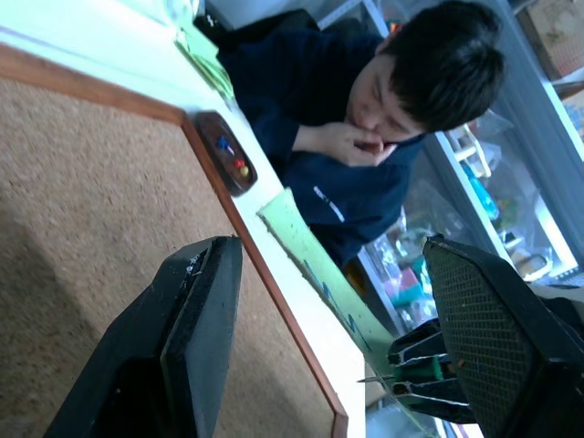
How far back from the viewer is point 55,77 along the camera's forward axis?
0.588 ft

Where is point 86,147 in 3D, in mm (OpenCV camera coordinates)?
(-105, -38, 179)

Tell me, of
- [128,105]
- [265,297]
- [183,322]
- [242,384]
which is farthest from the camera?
[265,297]

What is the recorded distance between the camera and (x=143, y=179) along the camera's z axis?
212 mm

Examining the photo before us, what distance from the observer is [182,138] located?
0.297 metres

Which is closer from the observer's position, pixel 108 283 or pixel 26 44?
pixel 108 283

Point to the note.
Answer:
[297,238]

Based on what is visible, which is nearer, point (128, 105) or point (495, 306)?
point (495, 306)

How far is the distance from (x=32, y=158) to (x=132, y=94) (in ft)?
0.376

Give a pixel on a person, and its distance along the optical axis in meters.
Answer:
[366, 119], 0.621 meters

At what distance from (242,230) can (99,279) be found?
6.69 inches

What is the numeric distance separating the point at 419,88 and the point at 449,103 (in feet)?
0.157

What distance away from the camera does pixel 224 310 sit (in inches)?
3.24

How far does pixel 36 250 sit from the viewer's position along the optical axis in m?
0.129

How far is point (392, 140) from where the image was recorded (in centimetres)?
63.6

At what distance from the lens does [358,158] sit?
661 millimetres

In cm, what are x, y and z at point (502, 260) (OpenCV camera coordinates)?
(4.6, 0.8, 7.8)

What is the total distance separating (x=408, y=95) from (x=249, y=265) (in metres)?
0.385

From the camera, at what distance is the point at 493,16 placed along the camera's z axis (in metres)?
0.503
